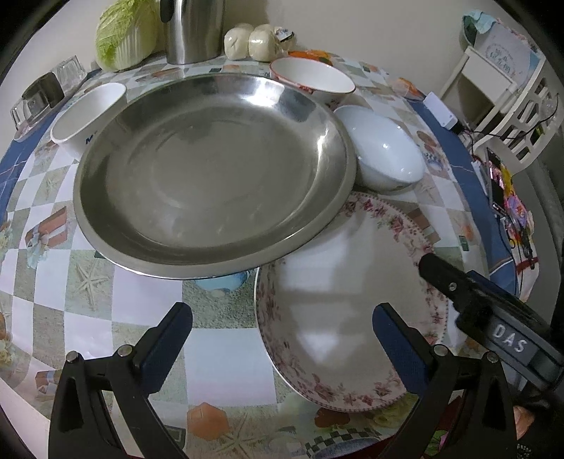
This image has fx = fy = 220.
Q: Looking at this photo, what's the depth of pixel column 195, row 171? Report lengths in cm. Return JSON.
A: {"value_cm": 16.7}
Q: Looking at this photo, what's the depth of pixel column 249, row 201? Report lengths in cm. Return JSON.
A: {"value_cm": 16.2}
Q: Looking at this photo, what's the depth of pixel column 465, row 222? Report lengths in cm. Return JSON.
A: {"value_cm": 24.8}
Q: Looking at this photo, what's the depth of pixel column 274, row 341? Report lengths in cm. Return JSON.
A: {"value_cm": 13.1}
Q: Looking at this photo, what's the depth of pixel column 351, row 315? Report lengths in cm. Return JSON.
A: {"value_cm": 16.1}
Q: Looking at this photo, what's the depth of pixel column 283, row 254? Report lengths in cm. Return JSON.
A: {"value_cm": 10.9}
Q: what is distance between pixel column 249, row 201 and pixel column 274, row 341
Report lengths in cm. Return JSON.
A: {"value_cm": 10.3}
